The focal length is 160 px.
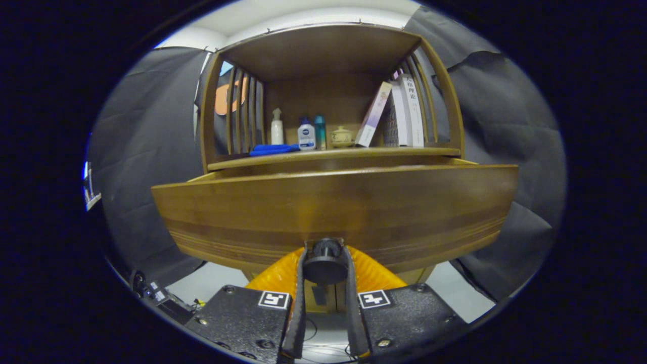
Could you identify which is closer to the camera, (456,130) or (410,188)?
(410,188)

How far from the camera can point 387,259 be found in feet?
0.46

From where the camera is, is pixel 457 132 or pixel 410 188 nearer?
pixel 410 188

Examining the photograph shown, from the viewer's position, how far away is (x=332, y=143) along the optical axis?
1.705 ft

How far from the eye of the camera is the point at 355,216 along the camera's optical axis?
127mm

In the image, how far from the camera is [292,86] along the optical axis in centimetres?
52.8

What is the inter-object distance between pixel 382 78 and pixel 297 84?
0.35 metres

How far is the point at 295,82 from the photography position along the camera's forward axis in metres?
0.52

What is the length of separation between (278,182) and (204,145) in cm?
28.6

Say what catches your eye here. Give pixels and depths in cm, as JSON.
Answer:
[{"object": "dark knob", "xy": [323, 262], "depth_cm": 9.6}, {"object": "shelf", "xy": [333, 153], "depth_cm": 25.7}, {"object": "drawer", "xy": [333, 212], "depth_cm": 12.6}]

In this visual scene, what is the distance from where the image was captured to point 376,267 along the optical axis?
0.09 m

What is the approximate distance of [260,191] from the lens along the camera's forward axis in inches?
4.89

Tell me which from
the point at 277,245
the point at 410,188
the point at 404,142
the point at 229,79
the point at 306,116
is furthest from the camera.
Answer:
the point at 229,79

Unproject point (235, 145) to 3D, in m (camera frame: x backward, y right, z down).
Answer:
(-0.423, -0.279, -0.133)

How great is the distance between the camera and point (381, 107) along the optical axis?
1.244 ft

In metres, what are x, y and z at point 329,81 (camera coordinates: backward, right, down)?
(-0.517, 0.007, -0.464)

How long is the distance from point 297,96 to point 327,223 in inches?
23.98

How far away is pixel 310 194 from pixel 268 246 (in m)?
0.08
